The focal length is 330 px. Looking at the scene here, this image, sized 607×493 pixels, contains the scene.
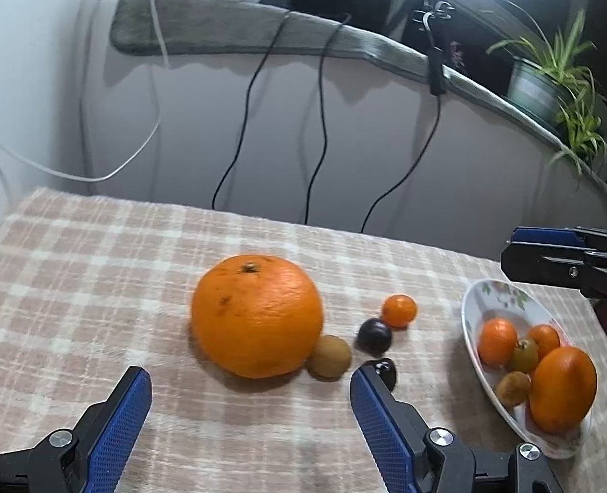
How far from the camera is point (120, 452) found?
7.0 cm

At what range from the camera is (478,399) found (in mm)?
210

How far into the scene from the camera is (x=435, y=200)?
0.538 metres

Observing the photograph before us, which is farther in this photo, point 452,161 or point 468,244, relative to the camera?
point 468,244

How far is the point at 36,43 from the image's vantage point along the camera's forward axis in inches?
7.94

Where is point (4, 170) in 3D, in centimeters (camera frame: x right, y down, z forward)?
(-26.6, -8.2, 20.5)

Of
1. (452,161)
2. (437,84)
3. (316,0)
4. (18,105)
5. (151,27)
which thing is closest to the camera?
(18,105)

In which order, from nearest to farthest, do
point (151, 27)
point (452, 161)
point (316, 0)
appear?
point (151, 27), point (316, 0), point (452, 161)

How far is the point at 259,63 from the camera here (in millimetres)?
368

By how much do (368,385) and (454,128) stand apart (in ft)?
1.560

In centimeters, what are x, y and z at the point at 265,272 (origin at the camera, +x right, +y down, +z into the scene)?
(-1.9, 1.3, 17.0)

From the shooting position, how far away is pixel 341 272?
0.274m

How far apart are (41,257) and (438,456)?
0.860 feet

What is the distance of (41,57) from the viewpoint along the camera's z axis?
220 mm

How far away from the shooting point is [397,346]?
0.751 ft

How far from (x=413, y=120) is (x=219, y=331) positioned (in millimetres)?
421

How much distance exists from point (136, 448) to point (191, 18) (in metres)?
0.419

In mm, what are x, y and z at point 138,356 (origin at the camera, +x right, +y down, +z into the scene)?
(-92, 61, 162)

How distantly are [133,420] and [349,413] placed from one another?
13.0 centimetres

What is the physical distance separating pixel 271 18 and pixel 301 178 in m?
0.235

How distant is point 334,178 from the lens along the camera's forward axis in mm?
492

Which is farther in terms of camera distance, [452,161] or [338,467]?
[452,161]

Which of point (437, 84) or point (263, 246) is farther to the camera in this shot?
point (437, 84)
